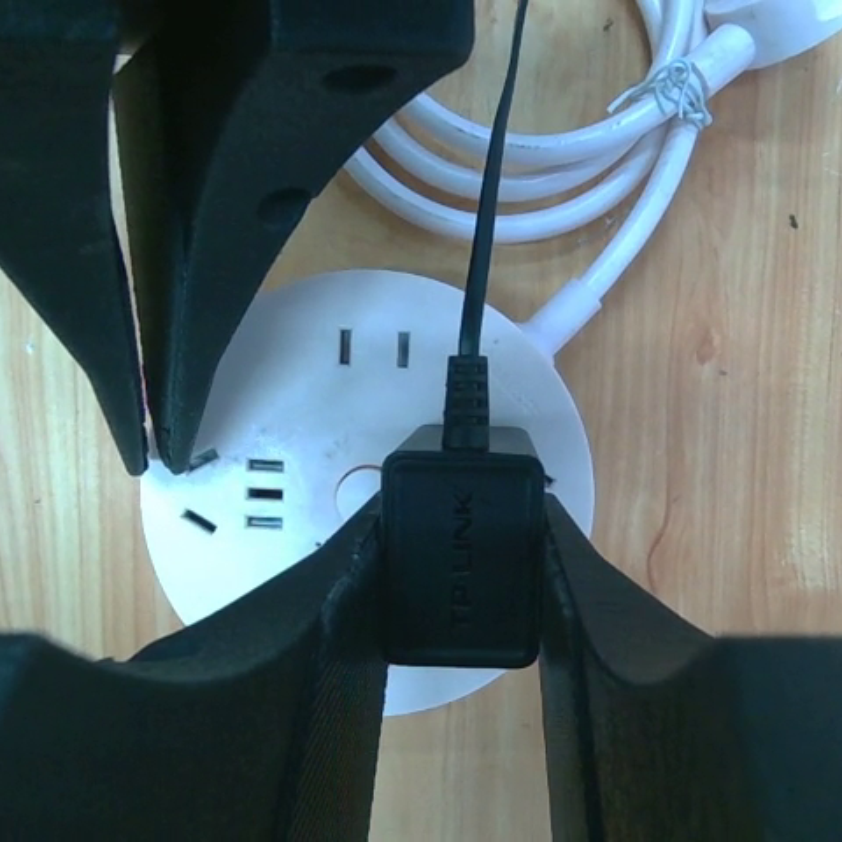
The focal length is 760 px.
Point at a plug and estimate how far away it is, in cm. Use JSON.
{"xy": [460, 495], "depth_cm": 11.8}
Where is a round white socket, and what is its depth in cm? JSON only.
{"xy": [327, 390], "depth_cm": 16.6}
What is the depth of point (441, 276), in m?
0.198
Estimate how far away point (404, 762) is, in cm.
20.2
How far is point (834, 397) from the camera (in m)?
0.210
